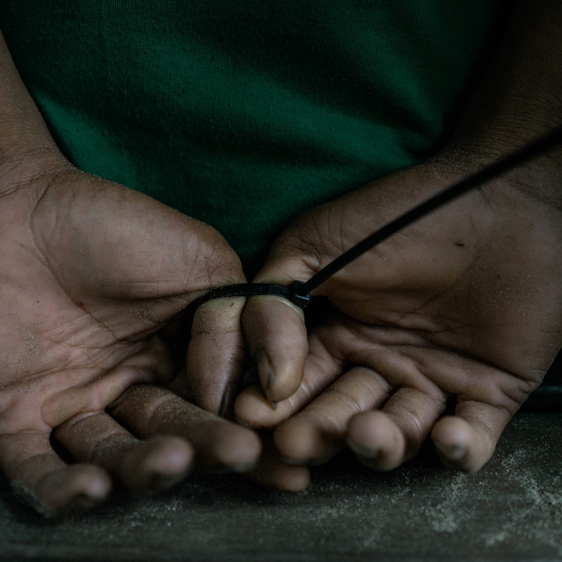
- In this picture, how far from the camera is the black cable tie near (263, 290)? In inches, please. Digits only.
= 8.5
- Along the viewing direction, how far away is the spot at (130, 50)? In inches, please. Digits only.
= 9.4
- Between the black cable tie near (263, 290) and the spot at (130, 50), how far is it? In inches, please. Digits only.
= 4.3
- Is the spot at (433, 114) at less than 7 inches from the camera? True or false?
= False
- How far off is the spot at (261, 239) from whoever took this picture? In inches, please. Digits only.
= 10.5
